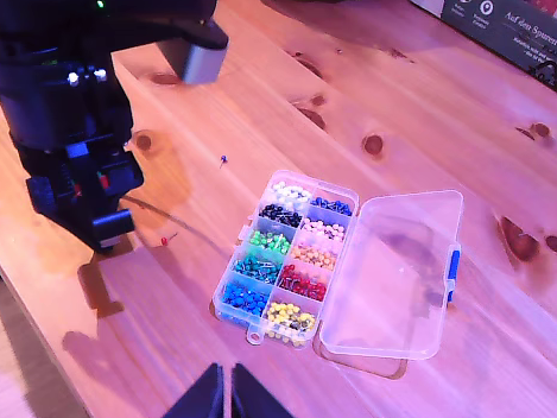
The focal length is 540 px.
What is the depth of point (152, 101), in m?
0.456
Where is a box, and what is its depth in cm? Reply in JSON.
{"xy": [391, 282], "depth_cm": 35.6}
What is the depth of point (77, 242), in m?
0.364
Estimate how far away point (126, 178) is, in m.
0.283
